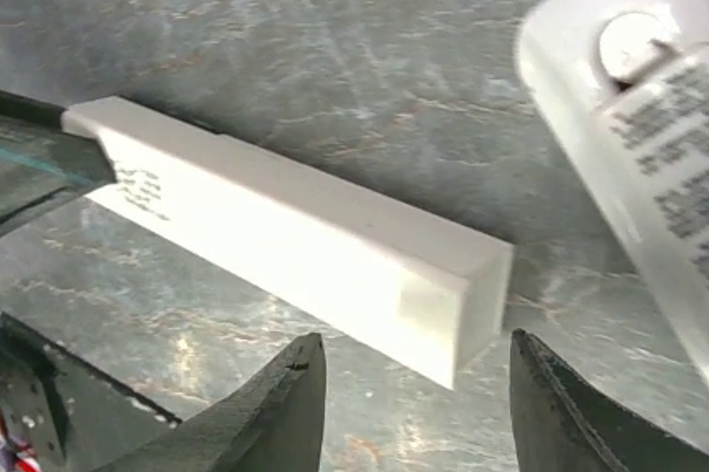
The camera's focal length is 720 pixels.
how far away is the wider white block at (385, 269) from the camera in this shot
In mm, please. About 161 mm
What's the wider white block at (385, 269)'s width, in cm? About 3.5 cm
